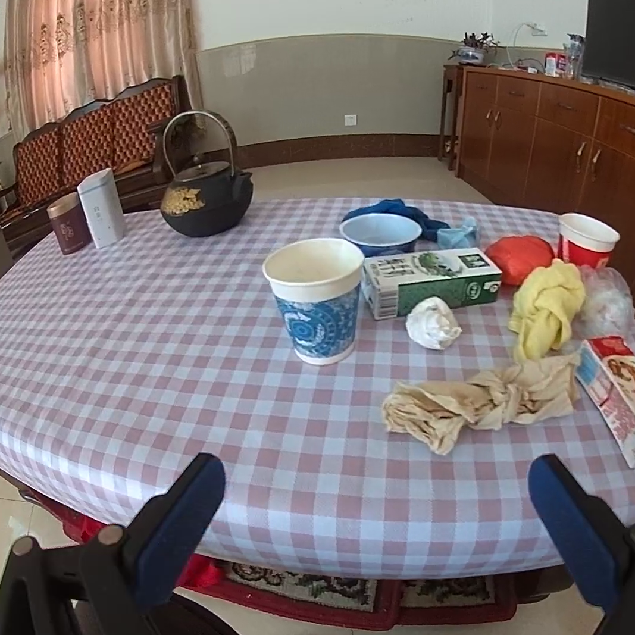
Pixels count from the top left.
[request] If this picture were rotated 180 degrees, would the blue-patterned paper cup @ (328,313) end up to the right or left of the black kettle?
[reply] Left
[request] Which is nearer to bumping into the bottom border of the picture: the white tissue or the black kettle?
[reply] The white tissue
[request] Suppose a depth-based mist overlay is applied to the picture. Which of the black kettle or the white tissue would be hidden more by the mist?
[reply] The black kettle
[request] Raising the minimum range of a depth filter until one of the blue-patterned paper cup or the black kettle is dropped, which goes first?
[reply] The blue-patterned paper cup
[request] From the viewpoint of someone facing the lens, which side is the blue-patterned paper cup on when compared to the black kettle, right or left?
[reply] Left
